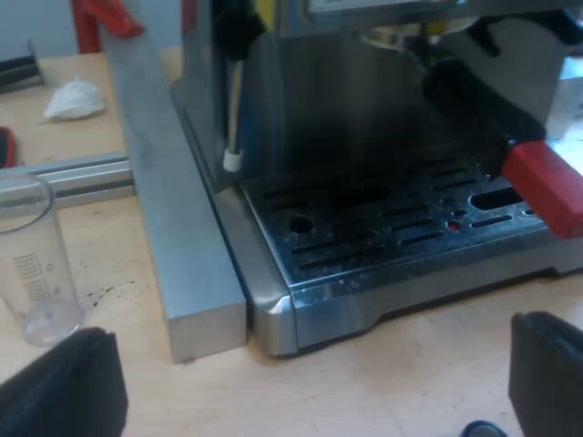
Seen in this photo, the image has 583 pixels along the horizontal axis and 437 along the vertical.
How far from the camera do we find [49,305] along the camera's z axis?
35.8 cm

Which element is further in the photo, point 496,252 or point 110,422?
point 496,252

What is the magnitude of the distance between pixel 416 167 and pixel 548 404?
0.373m

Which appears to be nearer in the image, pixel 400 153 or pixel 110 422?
pixel 110 422

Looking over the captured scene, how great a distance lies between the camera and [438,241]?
0.400 m

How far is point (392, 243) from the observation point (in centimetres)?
39.4

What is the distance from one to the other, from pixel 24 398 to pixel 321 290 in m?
0.280

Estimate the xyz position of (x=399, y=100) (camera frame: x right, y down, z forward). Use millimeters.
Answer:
(78, -103, 432)

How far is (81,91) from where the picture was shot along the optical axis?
55.7 cm

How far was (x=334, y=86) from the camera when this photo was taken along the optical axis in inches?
15.75

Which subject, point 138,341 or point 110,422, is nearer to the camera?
point 110,422

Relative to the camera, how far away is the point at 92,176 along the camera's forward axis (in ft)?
1.522

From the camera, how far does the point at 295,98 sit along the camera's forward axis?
39.5cm

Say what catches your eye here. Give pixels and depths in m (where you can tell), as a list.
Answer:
- drip tray [383, 228]: 0.406 m
- glass [32, 259]

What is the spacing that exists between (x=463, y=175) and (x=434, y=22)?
21.4cm

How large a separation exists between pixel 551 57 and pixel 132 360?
41.4cm

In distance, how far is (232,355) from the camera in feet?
1.256

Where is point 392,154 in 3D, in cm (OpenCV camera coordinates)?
(7.9, -6.7, 47.1)
